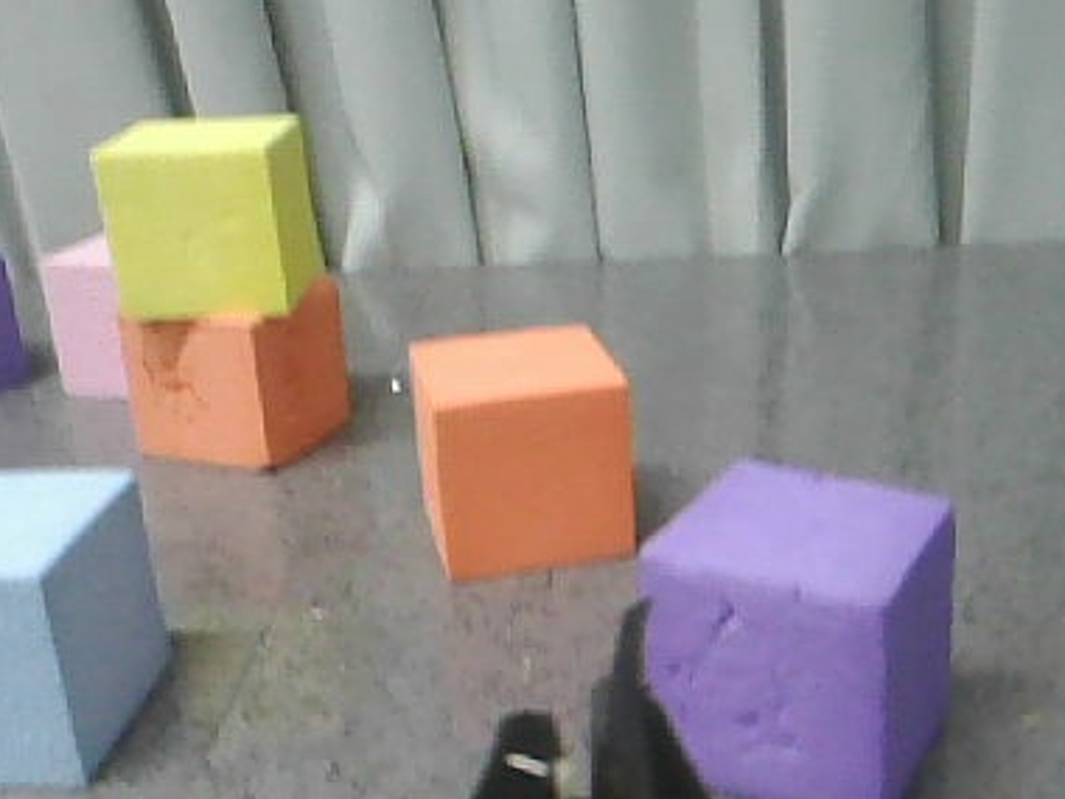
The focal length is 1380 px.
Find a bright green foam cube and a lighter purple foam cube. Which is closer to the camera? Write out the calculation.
Bright green foam cube: pixel (205, 194), depth: about 49.0 cm
Lighter purple foam cube: pixel (797, 587), depth: about 29.9 cm
Compare the depths: 29.9 < 49.0
Closer to the camera: lighter purple foam cube
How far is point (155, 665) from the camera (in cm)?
39.3
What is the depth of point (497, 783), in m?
0.098
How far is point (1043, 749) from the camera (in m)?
0.340
